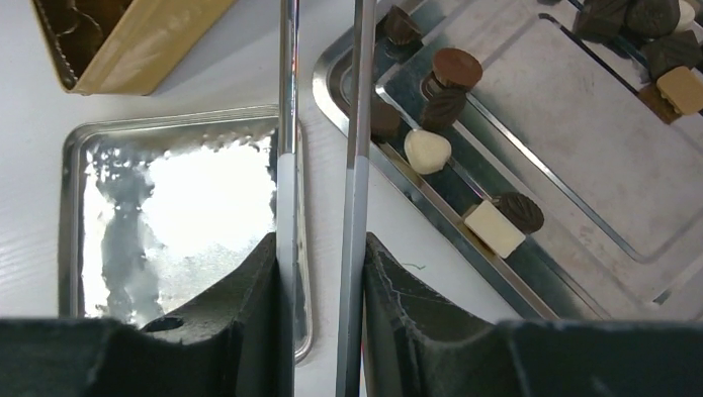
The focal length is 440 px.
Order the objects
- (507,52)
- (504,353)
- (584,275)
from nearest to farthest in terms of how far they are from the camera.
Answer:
(504,353), (584,275), (507,52)

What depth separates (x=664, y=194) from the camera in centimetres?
31.0

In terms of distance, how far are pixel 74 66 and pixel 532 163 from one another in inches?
12.89

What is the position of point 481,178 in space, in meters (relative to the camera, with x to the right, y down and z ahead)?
(0.092, -0.014, 0.315)

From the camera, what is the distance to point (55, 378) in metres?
0.031

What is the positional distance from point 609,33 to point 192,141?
313mm

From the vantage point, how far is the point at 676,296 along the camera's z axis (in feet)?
0.991

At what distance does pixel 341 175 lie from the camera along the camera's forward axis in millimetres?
320

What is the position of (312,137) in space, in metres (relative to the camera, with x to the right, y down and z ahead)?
(-0.030, -0.045, 0.323)

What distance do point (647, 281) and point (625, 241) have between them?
0.029 m

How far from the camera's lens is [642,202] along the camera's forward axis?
1.015 ft

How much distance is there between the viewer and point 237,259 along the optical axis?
0.312 metres

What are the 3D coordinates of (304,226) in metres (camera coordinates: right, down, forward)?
(-0.034, 0.020, 0.313)

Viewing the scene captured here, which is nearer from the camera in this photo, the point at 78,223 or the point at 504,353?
the point at 504,353

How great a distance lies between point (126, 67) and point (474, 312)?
0.957 feet

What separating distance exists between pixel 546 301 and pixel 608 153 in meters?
0.113

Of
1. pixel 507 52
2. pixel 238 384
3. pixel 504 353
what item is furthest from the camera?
pixel 507 52

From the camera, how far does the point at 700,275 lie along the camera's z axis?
11.94 inches

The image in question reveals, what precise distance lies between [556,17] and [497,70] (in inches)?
2.36

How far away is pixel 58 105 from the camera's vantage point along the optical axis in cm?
33.2

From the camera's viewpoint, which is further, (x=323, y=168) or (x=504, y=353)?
(x=323, y=168)

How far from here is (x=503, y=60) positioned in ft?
1.064
